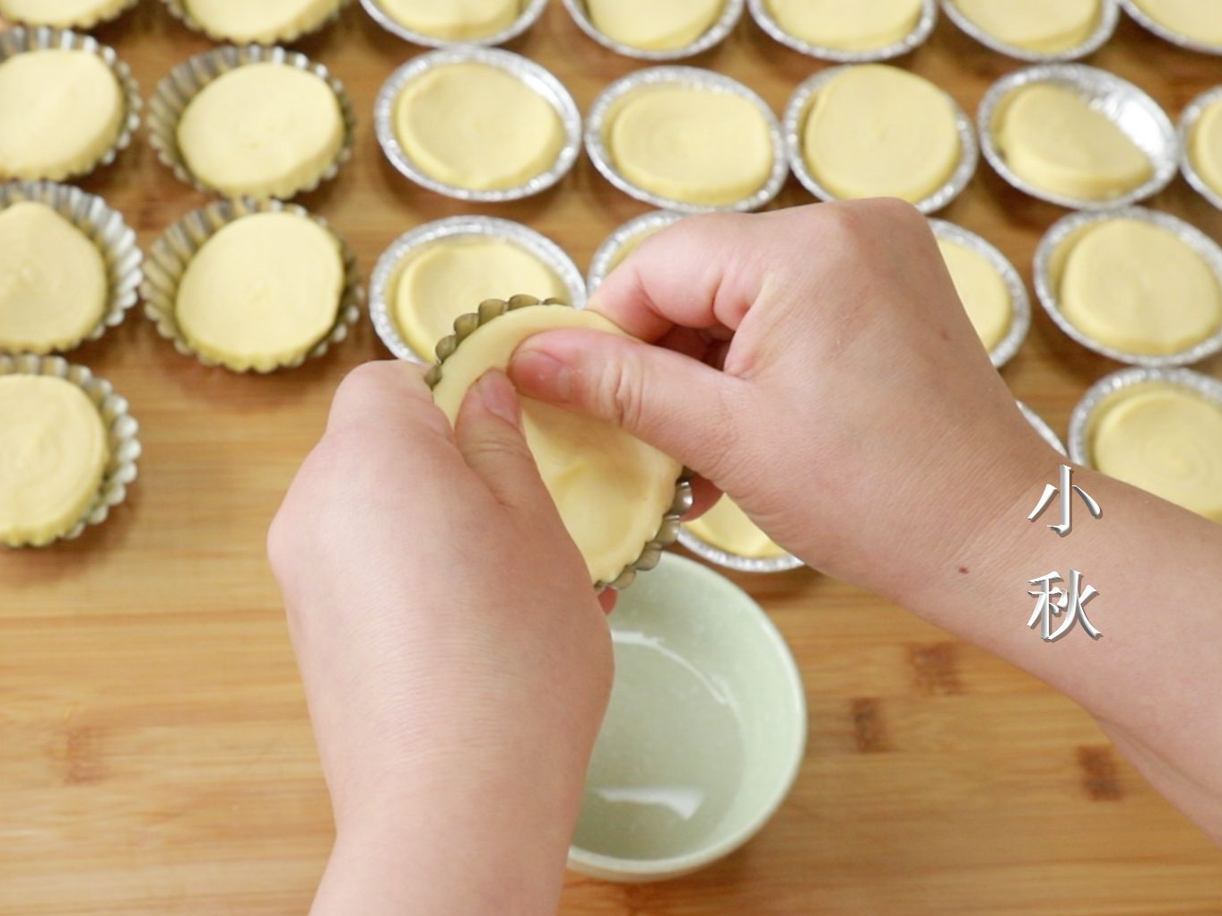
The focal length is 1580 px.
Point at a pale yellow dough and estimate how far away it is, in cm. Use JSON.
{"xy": [575, 448], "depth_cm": 36.7}
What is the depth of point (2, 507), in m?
0.426
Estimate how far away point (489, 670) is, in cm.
29.5
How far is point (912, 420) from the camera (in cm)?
34.3
